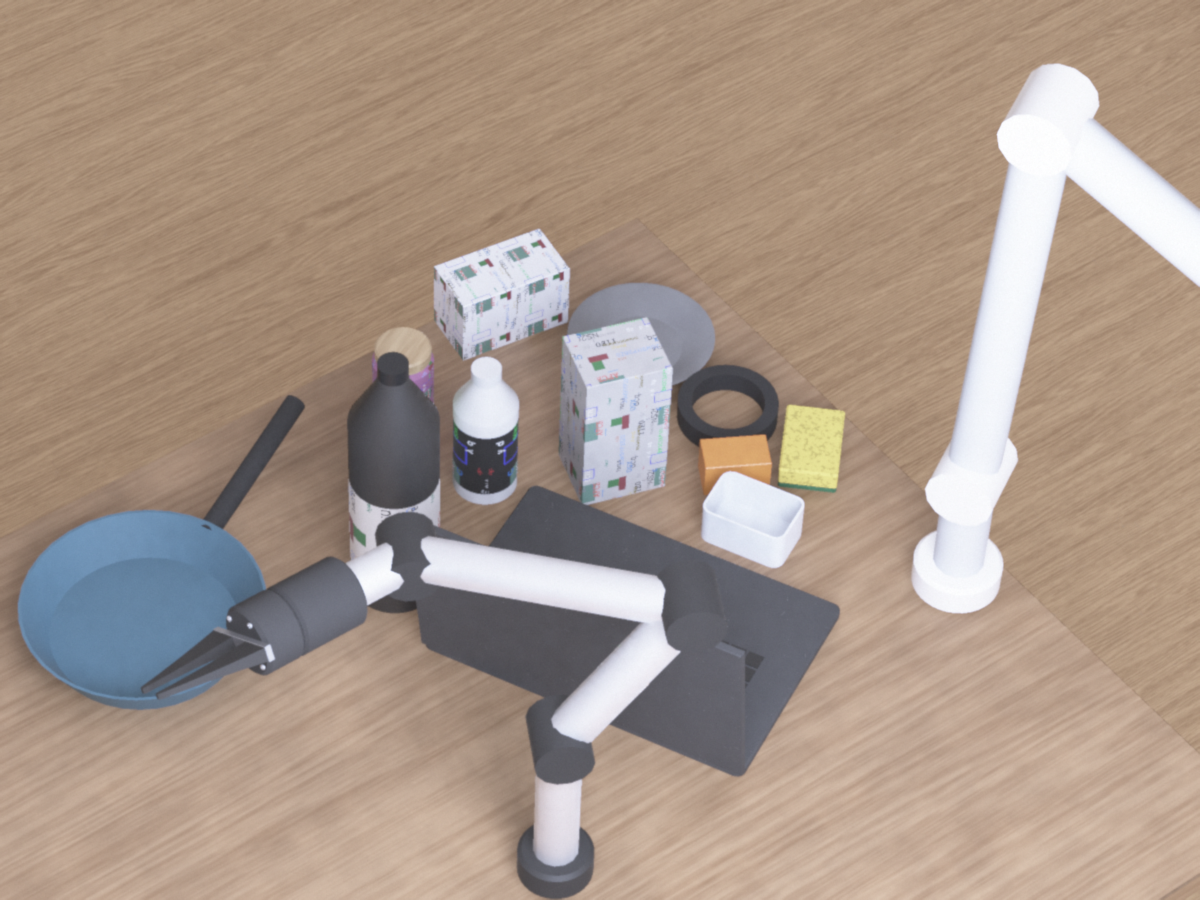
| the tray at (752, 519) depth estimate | 3.85 metres. |
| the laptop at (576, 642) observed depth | 3.57 metres. |
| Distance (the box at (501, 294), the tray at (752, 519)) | 0.36 metres. |
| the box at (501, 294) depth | 3.94 metres. |
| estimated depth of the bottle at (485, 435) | 3.78 metres. |
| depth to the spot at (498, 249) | 3.98 metres. |
